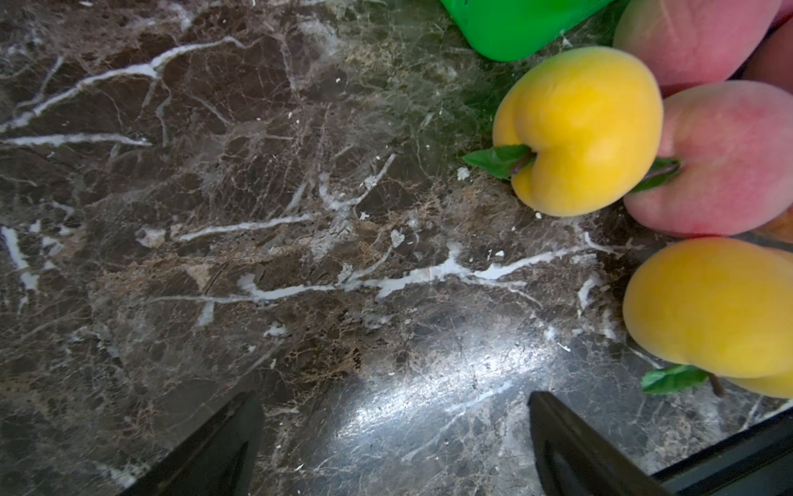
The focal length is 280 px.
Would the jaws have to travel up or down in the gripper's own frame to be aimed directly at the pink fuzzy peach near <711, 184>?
up
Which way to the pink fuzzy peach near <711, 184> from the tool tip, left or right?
right
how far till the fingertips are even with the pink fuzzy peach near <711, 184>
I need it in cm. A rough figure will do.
8
